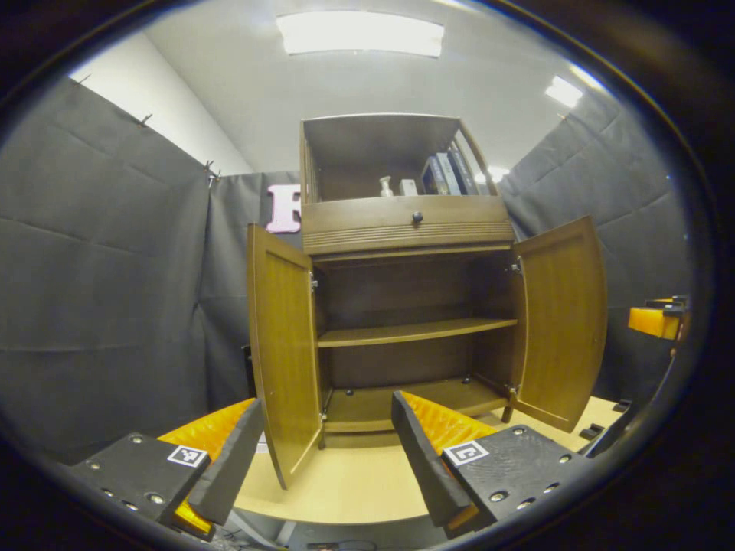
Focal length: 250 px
Question: Report the point-to-point distance between the brown wooden shoe cabinet at pixel 406,229 and the small bottle at pixel 383,185.
Answer: approximately 42.3 cm

Question: what is distance of the small bottle at pixel 383,185 to the camera
Answer: approximately 93.4 cm

Question: What's the spatial distance between the spot at pixel 295,132 and the spot at pixel 158,246?
Answer: approximately 240.3 cm

Question: Which of these two is further from the camera: the brown wooden shoe cabinet at pixel 406,229, the spot at pixel 178,245?
Answer: the spot at pixel 178,245

Question: What depth does the camera see the spot at pixel 458,368 at?
Answer: approximately 92.6 cm

